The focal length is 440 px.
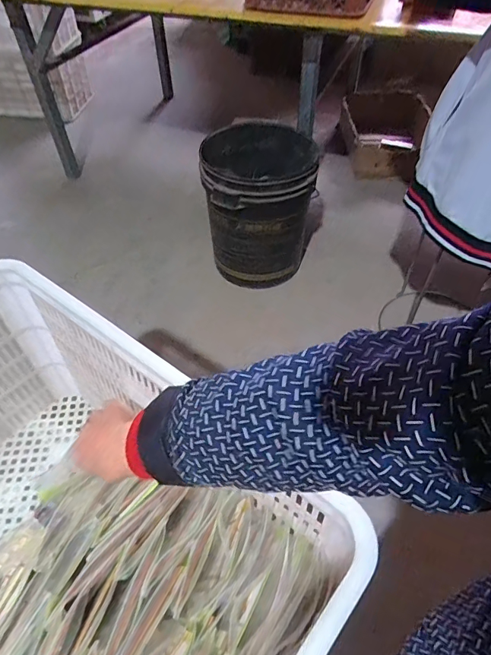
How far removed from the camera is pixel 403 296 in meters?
1.430

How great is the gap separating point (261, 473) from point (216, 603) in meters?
0.179

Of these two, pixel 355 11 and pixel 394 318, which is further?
pixel 394 318

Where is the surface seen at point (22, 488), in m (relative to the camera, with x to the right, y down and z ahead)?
(-0.360, 0.261, 0.706)

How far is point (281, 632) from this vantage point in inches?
16.53

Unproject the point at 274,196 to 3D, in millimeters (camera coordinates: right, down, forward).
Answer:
(78, -361, 1205)

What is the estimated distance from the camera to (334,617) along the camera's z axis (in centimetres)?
33.6

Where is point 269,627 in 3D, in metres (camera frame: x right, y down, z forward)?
(0.023, 0.291, 0.425)

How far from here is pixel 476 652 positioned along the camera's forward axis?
13.88 inches

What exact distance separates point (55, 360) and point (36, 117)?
1.992m

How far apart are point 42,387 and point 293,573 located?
0.543 metres

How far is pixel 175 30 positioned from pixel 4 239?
1.400 metres

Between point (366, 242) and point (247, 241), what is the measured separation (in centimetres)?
63.1

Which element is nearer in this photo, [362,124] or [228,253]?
[228,253]

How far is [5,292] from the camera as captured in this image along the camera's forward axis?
625 millimetres

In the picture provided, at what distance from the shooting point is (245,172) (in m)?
1.444

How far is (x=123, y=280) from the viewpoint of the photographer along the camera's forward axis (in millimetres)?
1734

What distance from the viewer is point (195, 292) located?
1.681m

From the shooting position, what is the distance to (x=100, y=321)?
53.4 cm

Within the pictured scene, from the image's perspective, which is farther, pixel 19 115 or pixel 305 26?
pixel 19 115

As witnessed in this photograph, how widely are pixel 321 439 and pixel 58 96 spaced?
94.95 inches

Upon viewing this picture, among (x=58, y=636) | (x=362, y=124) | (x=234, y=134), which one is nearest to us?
(x=58, y=636)

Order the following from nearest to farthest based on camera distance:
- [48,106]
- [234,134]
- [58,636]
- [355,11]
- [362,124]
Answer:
[58,636] < [355,11] < [234,134] < [48,106] < [362,124]
